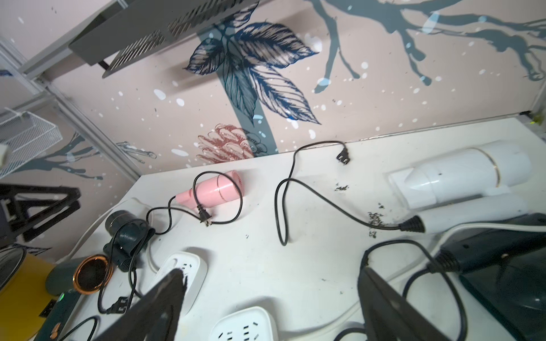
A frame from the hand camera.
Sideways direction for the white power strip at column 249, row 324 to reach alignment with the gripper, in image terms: right.
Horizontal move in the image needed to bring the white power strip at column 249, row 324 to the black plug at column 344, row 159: right.
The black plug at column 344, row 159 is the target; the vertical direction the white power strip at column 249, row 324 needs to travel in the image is up.
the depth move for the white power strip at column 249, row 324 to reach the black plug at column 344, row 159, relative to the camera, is farther
